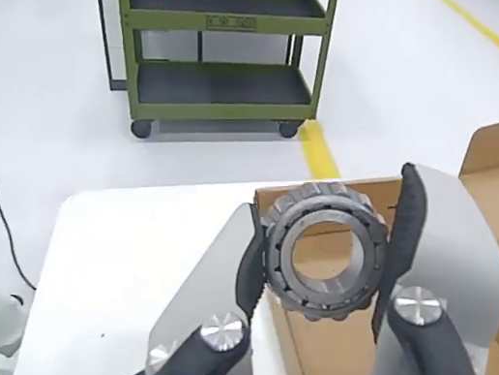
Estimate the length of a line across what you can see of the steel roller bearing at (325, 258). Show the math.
Real span ~ 3.5 cm
Opposite edges: (325, 182), (325, 318)
Apparent span = 318 - 182 = 136 px
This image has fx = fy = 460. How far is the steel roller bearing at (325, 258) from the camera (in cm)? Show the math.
Distance from the camera = focal length * real span / apparent span = 460 * 3.5 / 136 = 11.8 cm
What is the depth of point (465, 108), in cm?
195.1
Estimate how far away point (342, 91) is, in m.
1.951
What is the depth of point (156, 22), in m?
1.350
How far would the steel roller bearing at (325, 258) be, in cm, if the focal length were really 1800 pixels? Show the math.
Distance from the camera = focal length * real span / apparent span = 1800 * 3.5 / 136 = 46.3 cm
